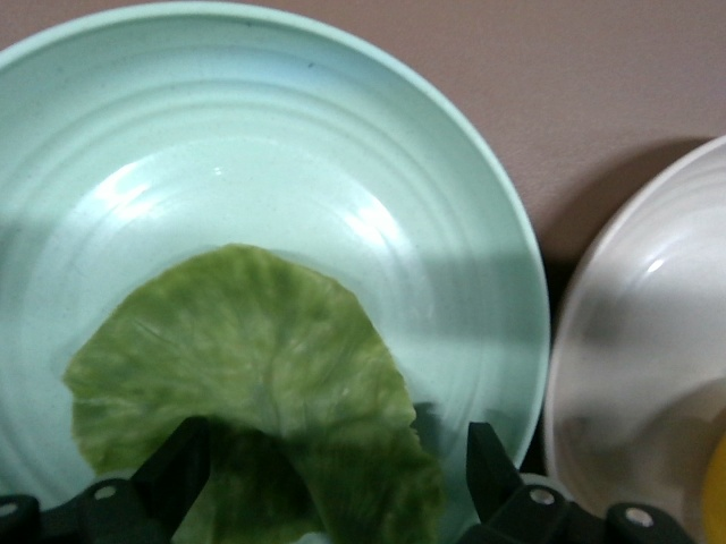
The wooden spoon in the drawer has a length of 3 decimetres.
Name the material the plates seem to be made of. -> glossy plastic
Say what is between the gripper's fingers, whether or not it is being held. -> a leafy green item
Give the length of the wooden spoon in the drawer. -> 3 decimetres
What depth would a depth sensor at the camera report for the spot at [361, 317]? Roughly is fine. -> 14 centimeters
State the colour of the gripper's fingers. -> black
